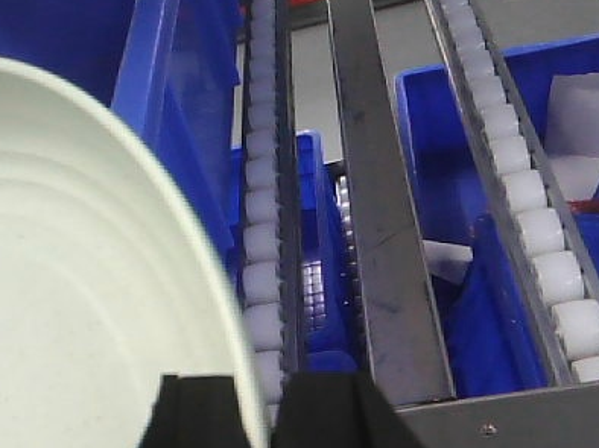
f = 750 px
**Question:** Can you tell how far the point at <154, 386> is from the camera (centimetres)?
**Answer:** approx. 16.5 cm

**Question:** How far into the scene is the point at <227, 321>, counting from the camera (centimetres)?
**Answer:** approx. 12.2 cm

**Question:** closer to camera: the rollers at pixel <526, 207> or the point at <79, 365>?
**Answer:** the point at <79, 365>

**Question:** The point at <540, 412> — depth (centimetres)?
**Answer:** approx. 35.8 cm

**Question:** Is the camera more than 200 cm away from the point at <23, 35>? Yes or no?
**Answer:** no

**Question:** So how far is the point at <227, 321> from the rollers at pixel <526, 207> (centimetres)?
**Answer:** approx. 37.5 cm

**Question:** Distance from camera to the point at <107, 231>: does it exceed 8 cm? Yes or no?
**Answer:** yes

